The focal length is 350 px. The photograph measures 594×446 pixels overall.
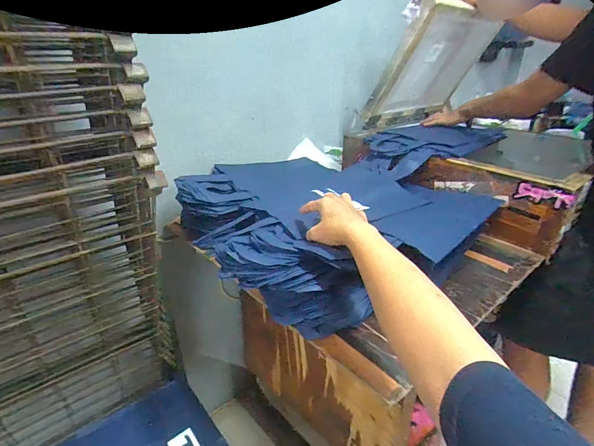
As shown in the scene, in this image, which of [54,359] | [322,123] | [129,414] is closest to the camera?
[54,359]

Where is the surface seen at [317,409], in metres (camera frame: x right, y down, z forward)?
(0.057, 0.533, 0.988)

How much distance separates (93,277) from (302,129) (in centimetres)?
74.5

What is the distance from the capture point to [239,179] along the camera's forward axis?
3.317ft

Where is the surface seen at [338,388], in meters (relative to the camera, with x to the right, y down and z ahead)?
(0.102, 0.406, 0.848)

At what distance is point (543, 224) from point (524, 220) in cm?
3.5

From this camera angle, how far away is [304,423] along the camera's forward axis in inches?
41.10

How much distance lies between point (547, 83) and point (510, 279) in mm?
449

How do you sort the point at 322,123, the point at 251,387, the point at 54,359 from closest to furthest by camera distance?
the point at 54,359, the point at 322,123, the point at 251,387

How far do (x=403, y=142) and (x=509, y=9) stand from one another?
649mm

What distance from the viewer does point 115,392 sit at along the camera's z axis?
2.616 feet

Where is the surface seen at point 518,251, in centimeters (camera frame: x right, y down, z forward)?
(47.4, 6.2, 74.8)

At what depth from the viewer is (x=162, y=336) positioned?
793 mm

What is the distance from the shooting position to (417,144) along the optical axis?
90.3cm

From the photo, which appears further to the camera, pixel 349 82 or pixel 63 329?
pixel 349 82

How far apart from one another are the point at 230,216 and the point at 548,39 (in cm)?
156.1

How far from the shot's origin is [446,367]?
0.992ft

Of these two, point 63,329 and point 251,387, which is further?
point 251,387

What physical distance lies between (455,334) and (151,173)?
390mm

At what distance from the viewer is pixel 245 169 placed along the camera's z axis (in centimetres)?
105.8

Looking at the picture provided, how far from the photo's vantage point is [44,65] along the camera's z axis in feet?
1.319

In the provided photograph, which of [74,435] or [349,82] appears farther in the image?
[349,82]

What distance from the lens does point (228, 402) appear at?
1.230 metres
